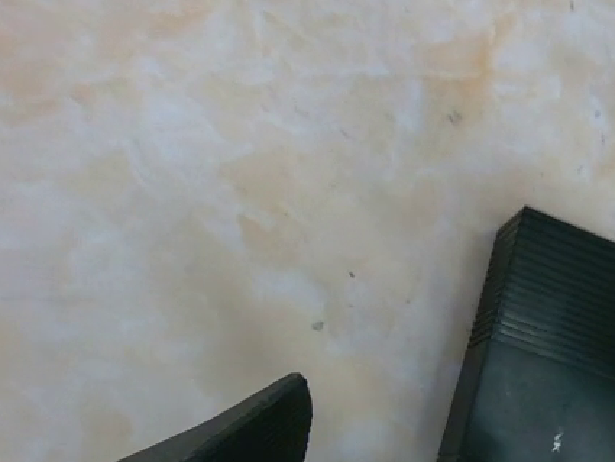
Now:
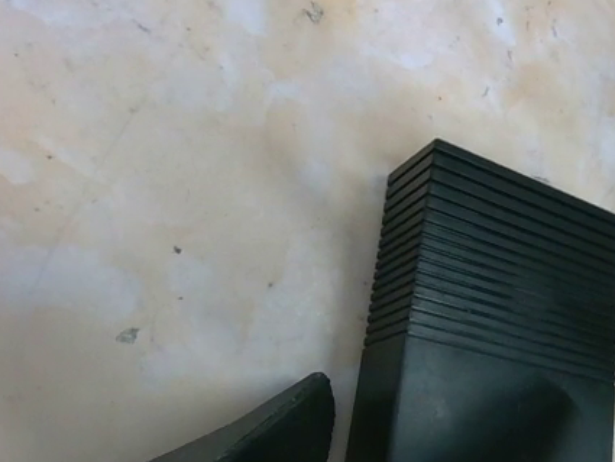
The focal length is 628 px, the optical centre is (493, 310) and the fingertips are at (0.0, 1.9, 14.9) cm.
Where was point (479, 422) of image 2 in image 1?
[537, 406]
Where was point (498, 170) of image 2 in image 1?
[572, 229]
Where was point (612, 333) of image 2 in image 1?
out of view
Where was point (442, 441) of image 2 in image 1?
[506, 414]
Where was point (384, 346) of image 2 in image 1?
[477, 348]
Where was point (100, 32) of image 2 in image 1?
[320, 137]
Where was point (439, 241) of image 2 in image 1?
[521, 277]
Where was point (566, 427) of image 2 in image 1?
[605, 420]
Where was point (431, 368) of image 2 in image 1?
[506, 365]
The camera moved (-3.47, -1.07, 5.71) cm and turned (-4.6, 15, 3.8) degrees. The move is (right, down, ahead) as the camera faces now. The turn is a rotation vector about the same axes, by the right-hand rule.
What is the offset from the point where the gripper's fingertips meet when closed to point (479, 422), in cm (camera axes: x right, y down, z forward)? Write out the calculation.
Match in image 1: (537, 406)
Lens distortion: small
With the camera's turn undone = (537, 406) rotated by (4.6, -15, -3.8) degrees = (376, 358)
Shift in x = 376 - 479 = -103 px
Pixels from centre = 376 - 493 = -117 px
Depth = (focal length * move right - pixels from centre * move ahead) / shift = (628 * (-3.47) - (-117) * 5.71) / (-103) = (-2179.16 - (-668.07)) / (-103) = -1511.09 / (-103) = 14.7 cm
Right of the camera = (x - centre x) * depth / focal length = (479 - 493) * 14.7 / 628 = -0.3 cm
Down from the camera = (y - centre y) * depth / focal length = (422 - 310) * 14.7 / 628 = 2.6 cm
Offset = (right, down, depth) - fingertips = (-0.3, 2.6, 14.7) - (0.0, 1.9, 14.9) = (-0.3, 0.7, -0.2) cm
Between the fingers? yes
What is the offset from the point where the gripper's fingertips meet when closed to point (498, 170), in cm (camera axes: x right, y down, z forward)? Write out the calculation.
Match in image 1: (572, 229)
Lens distortion: small
With the camera's turn undone = (572, 229) rotated by (4.6, -15, -3.8) degrees = (399, 177)
Shift in x = 399 - 498 = -99 px
Pixels from centre = 399 - 493 = -94 px
Depth = (focal length * move right - pixels from centre * move ahead) / shift = (628 * (-3.47) - (-94) * 5.71) / (-99) = (-2179.16 - (-536.74)) / (-99) = -1642.42 / (-99) = 16.6 cm
Right of the camera = (x - centre x) * depth / focal length = (498 - 493) * 16.6 / 628 = 0.1 cm
Down from the camera = (y - centre y) * depth / focal length = (170 - 310) * 16.6 / 628 = -3.7 cm
Offset = (right, down, depth) - fingertips = (0.1, -3.7, 16.6) - (0.0, 1.9, 14.9) = (0.1, -5.6, 1.7) cm
Between the fingers? no
